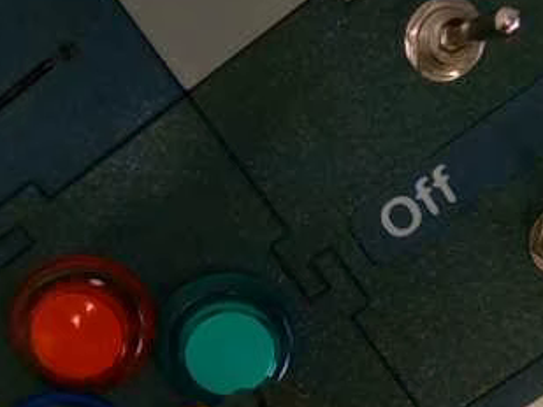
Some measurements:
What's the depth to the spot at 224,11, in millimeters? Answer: 159
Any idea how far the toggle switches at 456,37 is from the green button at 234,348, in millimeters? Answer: 79
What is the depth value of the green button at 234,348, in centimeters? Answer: 16.5
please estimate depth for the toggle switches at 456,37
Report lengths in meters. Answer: 0.161
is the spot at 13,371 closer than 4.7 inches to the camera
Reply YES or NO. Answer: NO
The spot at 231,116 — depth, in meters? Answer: 0.163
